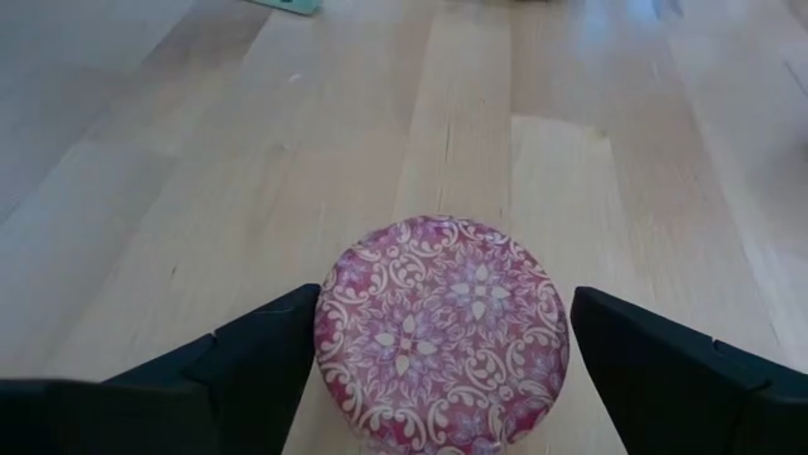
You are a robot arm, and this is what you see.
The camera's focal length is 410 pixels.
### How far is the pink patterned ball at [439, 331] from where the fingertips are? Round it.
2 cm

